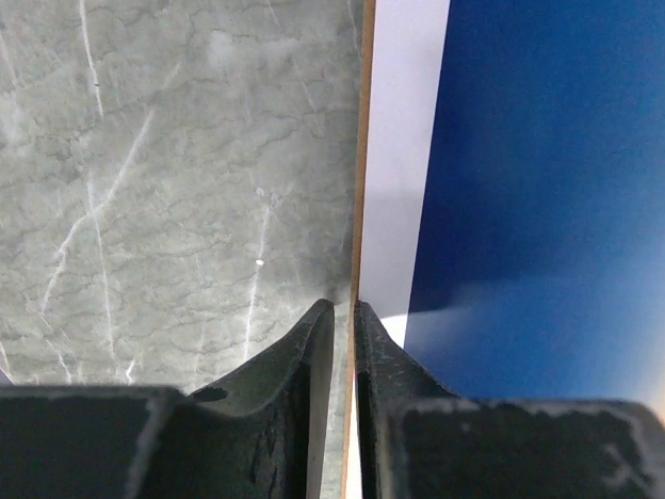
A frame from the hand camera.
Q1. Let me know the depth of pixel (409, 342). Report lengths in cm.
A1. Roughly 15.8 centimeters

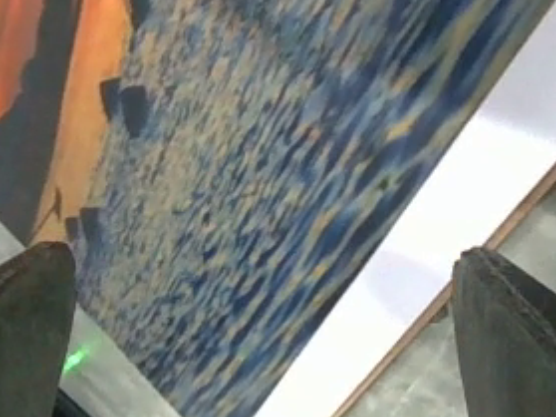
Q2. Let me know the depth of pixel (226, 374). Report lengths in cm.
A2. Roughly 27.0 centimeters

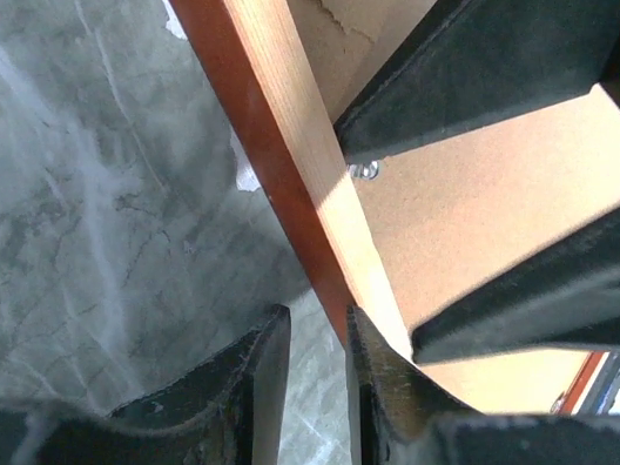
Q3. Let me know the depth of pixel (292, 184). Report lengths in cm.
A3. Roughly 12.5 centimeters

